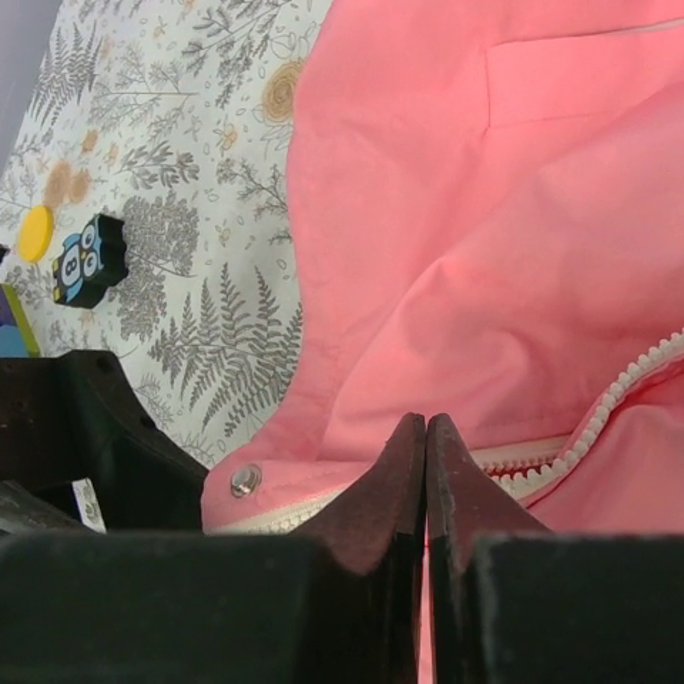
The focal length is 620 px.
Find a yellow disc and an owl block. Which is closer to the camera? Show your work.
Yellow disc: pixel (40, 220), depth ≈ 52.1 cm
Owl block: pixel (90, 262), depth ≈ 43.0 cm
Compare the depths: 43.0 < 52.1
Answer: owl block
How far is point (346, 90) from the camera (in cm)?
25.6
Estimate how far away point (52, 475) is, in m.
0.216
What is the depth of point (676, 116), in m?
0.204
